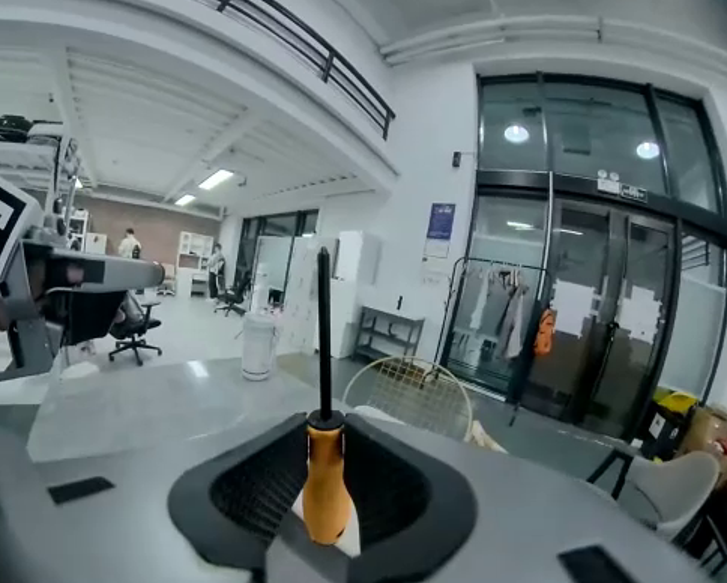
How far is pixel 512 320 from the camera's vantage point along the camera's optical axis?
6.510 ft

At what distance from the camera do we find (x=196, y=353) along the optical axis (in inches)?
95.14

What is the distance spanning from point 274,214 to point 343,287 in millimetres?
3058

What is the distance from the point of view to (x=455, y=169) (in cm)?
261.1

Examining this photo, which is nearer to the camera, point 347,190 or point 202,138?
point 202,138

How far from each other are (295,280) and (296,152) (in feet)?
6.056

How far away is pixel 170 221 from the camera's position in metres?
4.576

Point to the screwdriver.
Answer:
(323, 486)

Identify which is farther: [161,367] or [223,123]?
[223,123]

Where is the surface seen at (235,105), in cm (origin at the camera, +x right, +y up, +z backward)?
(-120.3, 190.4, -172.7)

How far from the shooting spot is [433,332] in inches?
105.39

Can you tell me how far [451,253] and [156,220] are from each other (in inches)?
259.02

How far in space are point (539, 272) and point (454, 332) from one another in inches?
47.94

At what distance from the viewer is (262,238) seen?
5008 mm

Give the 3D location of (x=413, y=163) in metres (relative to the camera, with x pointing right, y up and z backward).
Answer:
(0.711, 1.736, -2.920)

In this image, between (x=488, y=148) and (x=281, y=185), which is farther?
(x=281, y=185)

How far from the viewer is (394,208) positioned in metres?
3.054

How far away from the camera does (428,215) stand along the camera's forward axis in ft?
9.151
